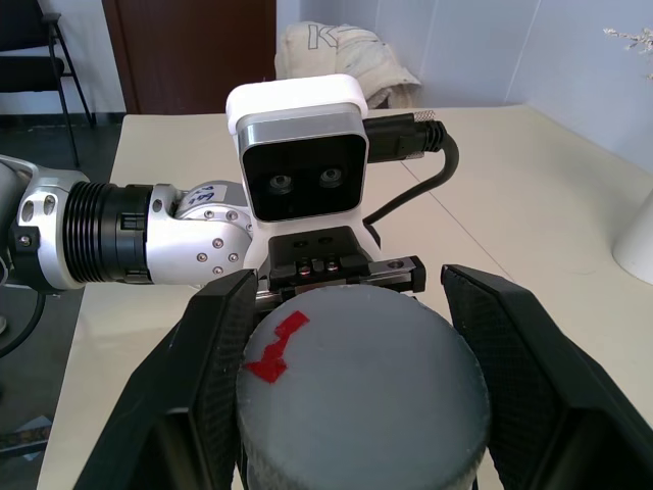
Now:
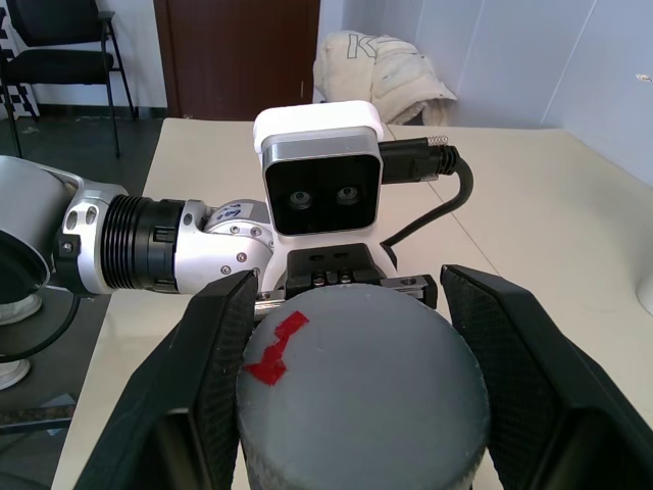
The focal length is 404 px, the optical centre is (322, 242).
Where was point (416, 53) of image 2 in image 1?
[377, 40]
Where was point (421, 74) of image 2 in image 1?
[384, 60]
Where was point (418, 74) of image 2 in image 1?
[381, 60]
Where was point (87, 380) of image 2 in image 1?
[63, 386]
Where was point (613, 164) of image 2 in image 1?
[577, 135]
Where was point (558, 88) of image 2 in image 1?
[519, 65]
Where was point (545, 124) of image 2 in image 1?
[509, 101]
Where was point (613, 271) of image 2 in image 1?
[589, 234]
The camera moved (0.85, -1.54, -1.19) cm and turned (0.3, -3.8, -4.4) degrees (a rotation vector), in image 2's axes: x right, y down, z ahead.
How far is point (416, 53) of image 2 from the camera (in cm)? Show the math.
Match in image 1: (377, 40)
Lens distortion: small
With the camera's turn undone = (377, 40) rotated by (-0.3, 3.8, 4.4) degrees = (420, 46)
Disparity in y = 46 − 53 = -7 px, too small to triangulate
Depth by eye ≈ 123.8 cm
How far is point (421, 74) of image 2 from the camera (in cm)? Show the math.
Match in image 1: (384, 60)
Lens distortion: small
With the camera's turn undone = (384, 60) rotated by (-0.3, 3.8, 4.4) degrees = (425, 66)
Disparity in y = 66 − 74 = -8 px, too small to triangulate
Depth by eye ≈ 117.2 cm
